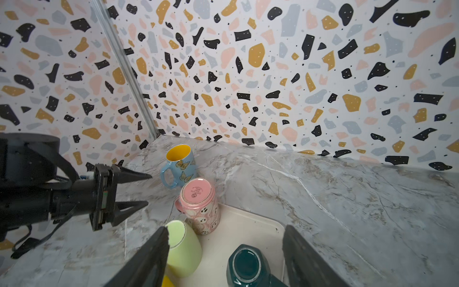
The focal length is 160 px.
Q1. What does the arm have to do, in the gripper's frame, to bring its fingertips to the dark teal mug near [246, 266] (cm)?
A1. 3.5 cm right / 20.2 cm down / 8.8 cm forward

